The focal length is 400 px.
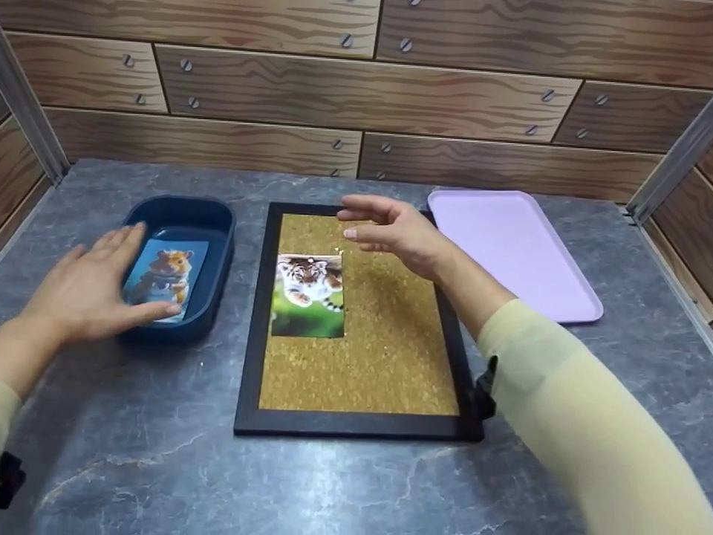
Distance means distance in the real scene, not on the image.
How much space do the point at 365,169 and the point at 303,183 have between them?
12.7 cm

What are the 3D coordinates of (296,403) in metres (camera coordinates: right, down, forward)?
(-0.074, 0.168, 0.499)

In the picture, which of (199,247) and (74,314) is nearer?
(74,314)

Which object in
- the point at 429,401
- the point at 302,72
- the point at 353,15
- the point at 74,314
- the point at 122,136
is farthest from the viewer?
the point at 122,136

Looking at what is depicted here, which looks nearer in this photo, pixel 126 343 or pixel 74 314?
pixel 74 314

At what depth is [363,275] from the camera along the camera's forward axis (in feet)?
2.107

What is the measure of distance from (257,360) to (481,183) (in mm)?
580

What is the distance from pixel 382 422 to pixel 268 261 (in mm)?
293

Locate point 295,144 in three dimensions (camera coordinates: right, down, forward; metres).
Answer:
(-0.117, -0.236, 0.764)

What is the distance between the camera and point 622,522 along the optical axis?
1.029 feet

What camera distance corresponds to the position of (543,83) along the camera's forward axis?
690 mm

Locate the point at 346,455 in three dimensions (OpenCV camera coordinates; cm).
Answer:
(-1.2, 22.2, 48.1)

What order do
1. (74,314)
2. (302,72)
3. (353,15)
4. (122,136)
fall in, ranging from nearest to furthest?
1. (74,314)
2. (353,15)
3. (302,72)
4. (122,136)

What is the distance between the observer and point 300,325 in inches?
22.37

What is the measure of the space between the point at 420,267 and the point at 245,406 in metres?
0.270

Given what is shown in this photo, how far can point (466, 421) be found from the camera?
51.6 centimetres

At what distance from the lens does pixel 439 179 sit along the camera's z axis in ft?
2.722

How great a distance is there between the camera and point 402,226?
1.620ft

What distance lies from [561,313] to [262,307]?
456 millimetres

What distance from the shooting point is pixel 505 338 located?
0.403m

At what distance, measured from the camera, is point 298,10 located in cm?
59.0

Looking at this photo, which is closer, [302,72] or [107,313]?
[107,313]

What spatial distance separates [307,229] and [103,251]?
32.1 cm
